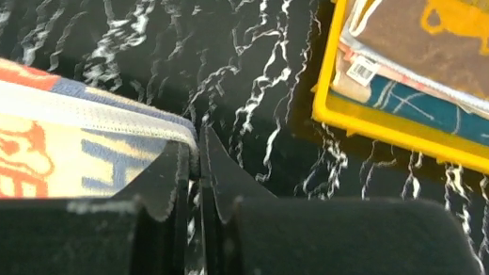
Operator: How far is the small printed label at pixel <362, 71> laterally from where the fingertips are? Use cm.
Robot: It comes to 20.8 cm to the right.
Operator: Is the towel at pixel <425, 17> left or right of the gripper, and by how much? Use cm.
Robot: 26.6 cm to the right, more or less.
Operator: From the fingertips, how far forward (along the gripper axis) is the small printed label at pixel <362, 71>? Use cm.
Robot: Approx. 23.3 cm.
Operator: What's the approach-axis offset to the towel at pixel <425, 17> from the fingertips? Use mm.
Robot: Approx. 255 mm.
